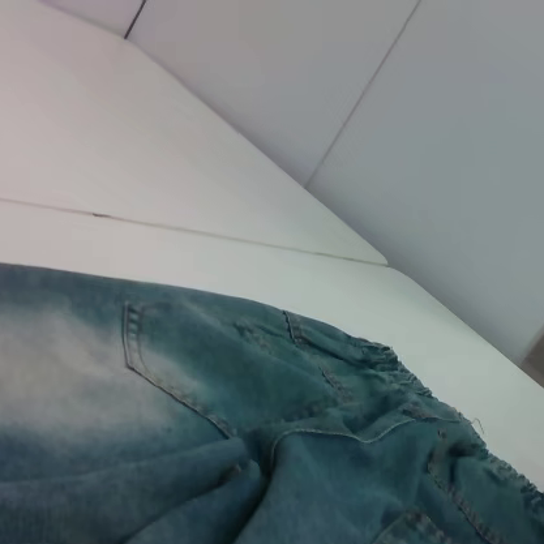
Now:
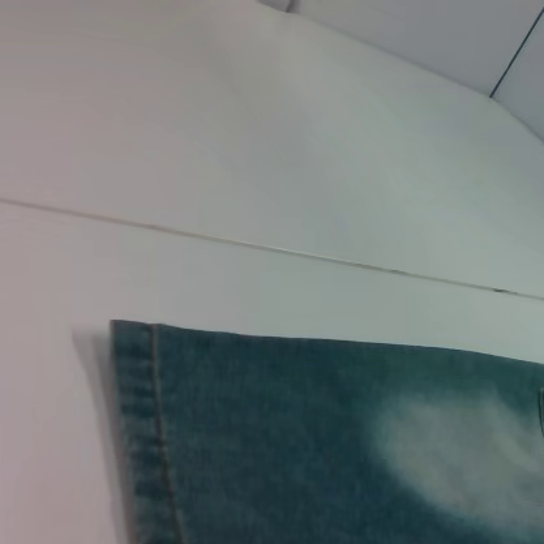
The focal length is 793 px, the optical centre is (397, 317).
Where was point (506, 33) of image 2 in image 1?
out of view
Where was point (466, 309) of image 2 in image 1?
[49, 231]
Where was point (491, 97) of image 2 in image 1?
[125, 37]
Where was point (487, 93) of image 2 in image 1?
[120, 33]
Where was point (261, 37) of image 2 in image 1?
out of view
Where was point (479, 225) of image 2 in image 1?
[84, 153]
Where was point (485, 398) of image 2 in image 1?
[53, 312]
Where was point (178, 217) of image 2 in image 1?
out of view
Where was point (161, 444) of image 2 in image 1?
out of view
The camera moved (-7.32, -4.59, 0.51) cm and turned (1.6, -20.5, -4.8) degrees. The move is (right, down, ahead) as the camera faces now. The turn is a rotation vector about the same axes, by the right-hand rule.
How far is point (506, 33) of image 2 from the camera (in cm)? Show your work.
Same point in image 1: out of view, so can't triangulate
Estimated depth: about 123.3 cm
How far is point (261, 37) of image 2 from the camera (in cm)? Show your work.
Same point in image 1: out of view, so can't triangulate
Estimated depth: about 86.6 cm
